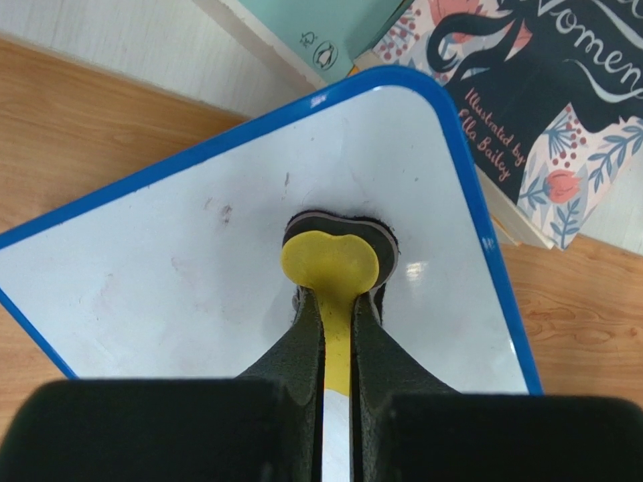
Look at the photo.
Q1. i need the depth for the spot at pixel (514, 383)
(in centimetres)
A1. 16.8 centimetres

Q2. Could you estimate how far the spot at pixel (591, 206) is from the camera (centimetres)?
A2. 20.0 centimetres

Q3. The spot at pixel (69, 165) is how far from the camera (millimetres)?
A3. 241 millimetres

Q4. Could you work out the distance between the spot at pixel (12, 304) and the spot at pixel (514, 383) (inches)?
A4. 8.4 inches

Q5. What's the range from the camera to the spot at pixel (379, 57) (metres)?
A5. 0.170 metres

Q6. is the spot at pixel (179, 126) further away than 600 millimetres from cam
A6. no

